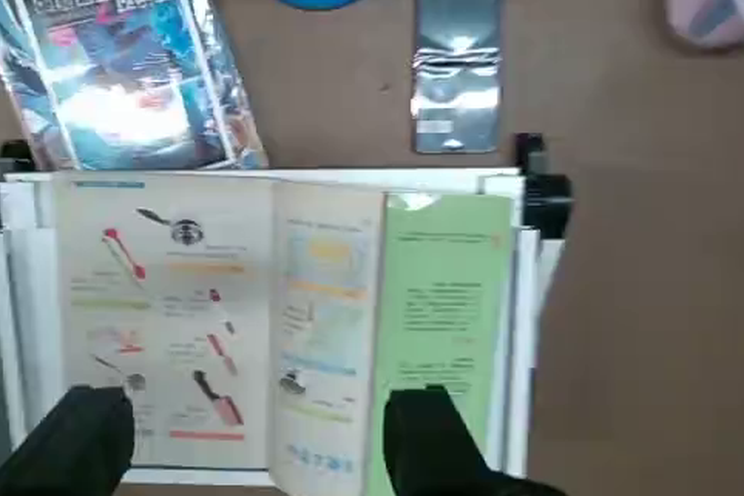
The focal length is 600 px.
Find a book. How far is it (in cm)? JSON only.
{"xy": [257, 311], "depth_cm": 45.6}
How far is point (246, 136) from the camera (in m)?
0.55
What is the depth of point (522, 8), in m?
0.53
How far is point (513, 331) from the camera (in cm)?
45.3
